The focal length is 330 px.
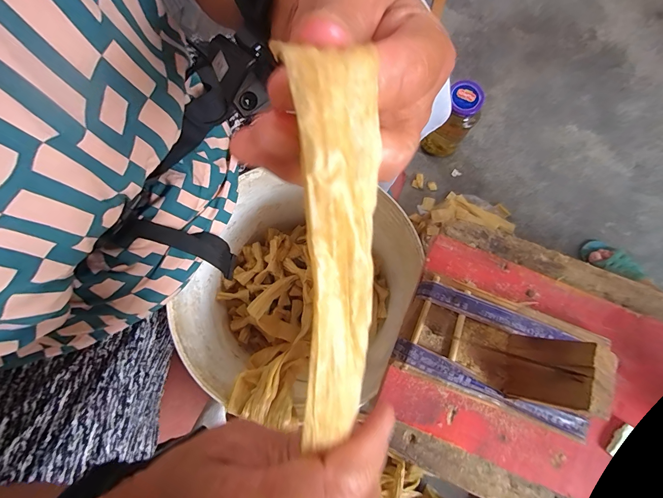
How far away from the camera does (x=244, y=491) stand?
0.123 meters

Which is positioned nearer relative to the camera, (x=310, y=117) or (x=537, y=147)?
(x=310, y=117)

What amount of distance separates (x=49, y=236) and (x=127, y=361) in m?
0.195

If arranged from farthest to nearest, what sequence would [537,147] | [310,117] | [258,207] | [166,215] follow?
1. [537,147]
2. [258,207]
3. [166,215]
4. [310,117]

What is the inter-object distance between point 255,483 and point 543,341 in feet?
0.720

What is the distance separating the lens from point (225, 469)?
137mm

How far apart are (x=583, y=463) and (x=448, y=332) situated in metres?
0.153

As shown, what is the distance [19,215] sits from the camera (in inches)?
7.74

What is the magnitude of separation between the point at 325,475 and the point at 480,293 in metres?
0.214

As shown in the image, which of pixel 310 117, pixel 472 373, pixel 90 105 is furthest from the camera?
pixel 472 373

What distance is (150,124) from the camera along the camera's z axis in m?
0.242

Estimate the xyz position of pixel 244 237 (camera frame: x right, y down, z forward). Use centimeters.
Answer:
(-14.4, -1.9, 54.8)

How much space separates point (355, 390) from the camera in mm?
124

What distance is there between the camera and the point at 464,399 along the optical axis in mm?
283

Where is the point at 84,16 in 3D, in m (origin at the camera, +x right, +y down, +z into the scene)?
(-0.138, -0.130, 0.185)

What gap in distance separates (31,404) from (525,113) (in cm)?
104.1

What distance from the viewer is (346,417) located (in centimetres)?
12.7

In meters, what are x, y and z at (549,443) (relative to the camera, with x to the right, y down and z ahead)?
(0.182, 0.162, 0.276)

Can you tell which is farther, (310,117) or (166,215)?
(166,215)

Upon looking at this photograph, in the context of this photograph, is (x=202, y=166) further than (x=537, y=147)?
No

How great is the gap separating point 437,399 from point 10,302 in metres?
0.323

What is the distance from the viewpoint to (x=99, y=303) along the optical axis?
296 millimetres

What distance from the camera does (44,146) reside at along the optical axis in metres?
0.190
